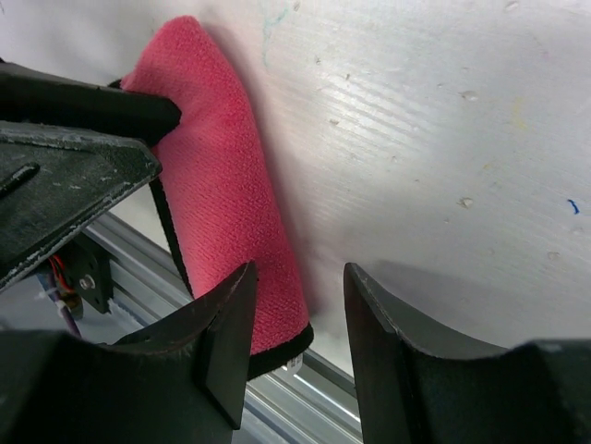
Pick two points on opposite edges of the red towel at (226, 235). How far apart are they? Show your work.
Physical size ≈ 15.0 cm
Opposite edges: (164, 25), (267, 371)
Size in the image = √((267 - 164)² + (371 - 25)²) = 361 px
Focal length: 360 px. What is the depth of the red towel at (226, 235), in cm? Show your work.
Depth = focal length · physical size / size in the image = 360 · 15.0 / 361 = 15.0 cm
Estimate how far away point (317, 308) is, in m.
0.189
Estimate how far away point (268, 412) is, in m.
0.252
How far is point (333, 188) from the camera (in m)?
0.155
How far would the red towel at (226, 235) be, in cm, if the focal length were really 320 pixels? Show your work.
Depth = focal length · physical size / size in the image = 320 · 15.0 / 361 = 13.3 cm
